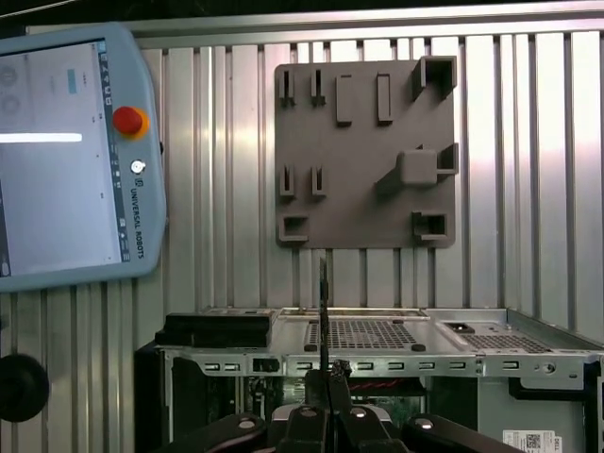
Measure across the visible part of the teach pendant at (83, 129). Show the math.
Real span ≈ 29.4 cm
Endpoints: (83, 26), (83, 281)
Span in pixels = 281 - 26 = 255 px
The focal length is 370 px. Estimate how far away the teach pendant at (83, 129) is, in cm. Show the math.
Distance = focal length × real span / span in pixels = 370 × 29.4 / 255 = 42.7 cm
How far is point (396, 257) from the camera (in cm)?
44.1
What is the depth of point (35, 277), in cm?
42.7
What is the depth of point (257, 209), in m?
0.446
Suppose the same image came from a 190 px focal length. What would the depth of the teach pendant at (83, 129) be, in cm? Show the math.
Distance = focal length × real span / span in pixels = 190 × 29.4 / 255 = 21.9 cm
